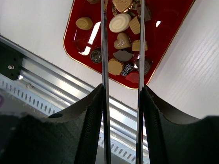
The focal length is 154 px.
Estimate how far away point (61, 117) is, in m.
0.072
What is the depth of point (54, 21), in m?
0.282
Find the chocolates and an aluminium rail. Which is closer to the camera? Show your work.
Chocolates: pixel (120, 22), depth: about 23.7 cm
Aluminium rail: pixel (59, 89), depth: about 32.9 cm
Comparison: 23.7 < 32.9
Answer: chocolates
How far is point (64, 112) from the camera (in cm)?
8.1
